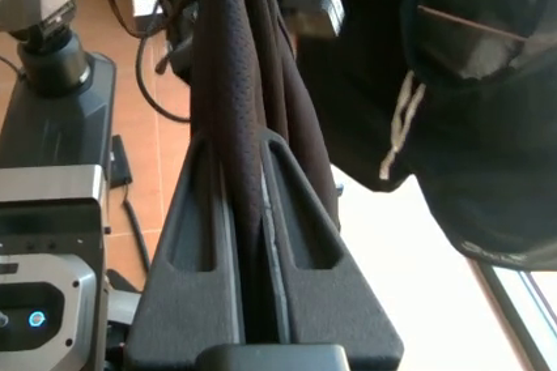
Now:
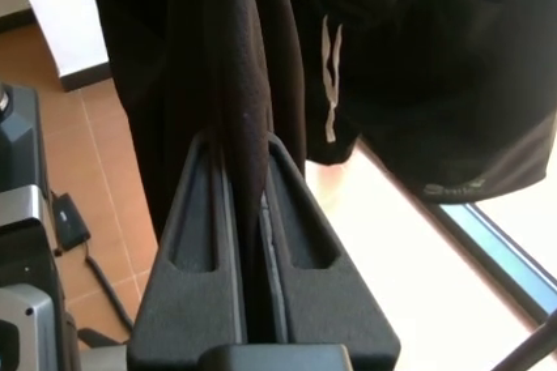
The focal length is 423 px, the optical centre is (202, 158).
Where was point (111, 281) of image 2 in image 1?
[142, 228]
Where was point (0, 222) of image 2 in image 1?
[64, 194]
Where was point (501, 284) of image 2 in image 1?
[517, 333]
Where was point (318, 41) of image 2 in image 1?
[397, 90]
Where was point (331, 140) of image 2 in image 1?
[384, 177]
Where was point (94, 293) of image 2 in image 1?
[126, 234]
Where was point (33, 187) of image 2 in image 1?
[96, 166]
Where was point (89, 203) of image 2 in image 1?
[138, 148]
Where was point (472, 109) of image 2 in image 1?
[536, 193]
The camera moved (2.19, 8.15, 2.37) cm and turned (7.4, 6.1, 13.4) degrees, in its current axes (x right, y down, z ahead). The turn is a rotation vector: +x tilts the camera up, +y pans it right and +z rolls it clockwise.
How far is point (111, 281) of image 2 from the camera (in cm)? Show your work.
Same point in image 1: (142, 228)
Lens distortion: small
With the camera's turn undone = (142, 228) rotated by (-7.4, -6.1, -13.4) degrees = (118, 305)
Parallax in y = 305 - 281 = 24 px
Pixels from centre = 305 - 158 = 147 px
Depth = (focal length * move down - pixels from centre * move ahead) / parallax = (423 * 8.15 - 147 * 2.37) / 24 = (3447.45 - 348.39) / 24 = 3099.06 / 24 = 129.1 cm
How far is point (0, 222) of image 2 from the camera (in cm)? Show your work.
Same point in image 1: (64, 194)
Lens distortion: small
With the camera's turn undone = (64, 194) rotated by (-7.4, -6.1, -13.4) degrees = (28, 291)
Parallax in y = 291 - 222 = 69 px
Pixels from centre = 291 - 158 = 133 px
Depth = (focal length * move down - pixels from centre * move ahead) / parallax = (423 * 8.15 - 133 * 2.37) / 69 = (3447.45 - 315.21) / 69 = 3132.24 / 69 = 45.4 cm
